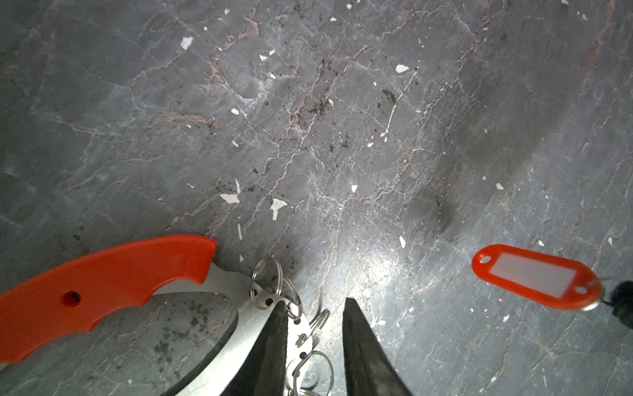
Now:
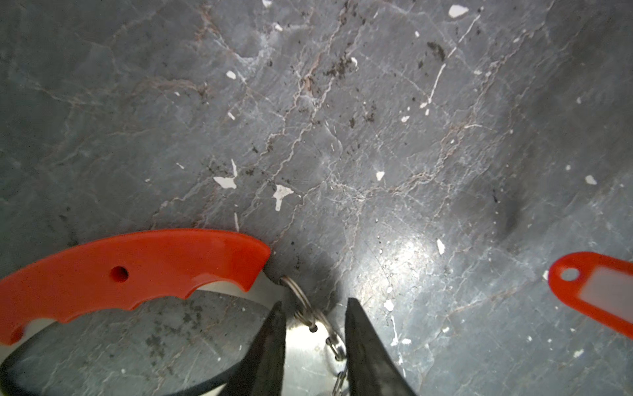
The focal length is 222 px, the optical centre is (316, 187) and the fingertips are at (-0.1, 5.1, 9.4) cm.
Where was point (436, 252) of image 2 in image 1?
[399, 246]
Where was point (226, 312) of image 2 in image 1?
[230, 312]
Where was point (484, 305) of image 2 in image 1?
[437, 286]
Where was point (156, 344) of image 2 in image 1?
[164, 350]
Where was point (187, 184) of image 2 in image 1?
[197, 201]
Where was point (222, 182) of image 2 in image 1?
[227, 198]
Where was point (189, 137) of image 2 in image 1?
[199, 162]
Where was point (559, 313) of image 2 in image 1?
[490, 288]
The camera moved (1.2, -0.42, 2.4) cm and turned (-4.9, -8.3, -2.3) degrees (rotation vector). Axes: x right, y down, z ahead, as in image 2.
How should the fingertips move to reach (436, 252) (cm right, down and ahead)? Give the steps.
In image 1: (399, 246)
Lens distortion: small
Corrected for the turn = (399, 246) rotated by (4.9, 8.3, 2.3) degrees = (434, 233)
Parallax in y = 233 - 252 = -19 px
Pixels from centre = 233 - 187 = 46 px
Depth = (focal length * move down - pixels from centre * move ahead) / parallax = (222 * (-0.42) - 46 * 2.4) / (-19) = (-93.24 - 110.4) / (-19) = -203.64 / (-19) = 10.7 cm
Right of the camera: about 5.8 cm
Down from the camera: about 2.9 cm
Offset = (right, down, depth) - fingertips = (5.8, 2.9, 10.7) - (-0.1, 5.1, 9.4) = (5.9, -2.2, 1.3) cm
Between the fingers? no
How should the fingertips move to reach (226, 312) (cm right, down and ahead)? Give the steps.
In image 1: (230, 312)
Lens distortion: small
Corrected for the turn = (230, 312) rotated by (4.9, 8.3, 2.3) degrees = (264, 281)
Parallax in x = 264 - 226 = 38 px
Pixels from centre = 264 - 316 = -52 px
Depth = (focal length * move right - pixels from centre * move ahead) / parallax = (222 * 1.2 - (-52) * 2.4) / 38 = (266.4 - (-124.8)) / 38 = 391.2 / 38 = 10.3 cm
Right of the camera: about -4.2 cm
Down from the camera: about 5.4 cm
Offset = (right, down, depth) - fingertips = (-4.2, 5.4, 10.3) - (-0.1, 5.1, 9.4) = (-4.1, 0.3, 0.9) cm
Between the fingers? maybe
